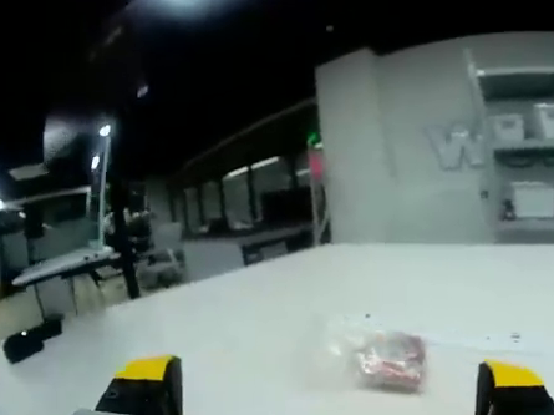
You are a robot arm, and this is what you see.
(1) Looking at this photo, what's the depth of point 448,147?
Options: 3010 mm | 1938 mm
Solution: 1938 mm
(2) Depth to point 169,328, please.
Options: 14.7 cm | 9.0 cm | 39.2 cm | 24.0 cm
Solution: 39.2 cm
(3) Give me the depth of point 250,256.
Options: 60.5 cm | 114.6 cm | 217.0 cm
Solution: 217.0 cm
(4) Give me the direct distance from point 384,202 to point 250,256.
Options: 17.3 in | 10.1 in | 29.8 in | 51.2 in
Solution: 51.2 in
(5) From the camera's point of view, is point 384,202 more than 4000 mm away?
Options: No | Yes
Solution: No
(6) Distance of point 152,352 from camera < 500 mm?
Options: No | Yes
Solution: Yes
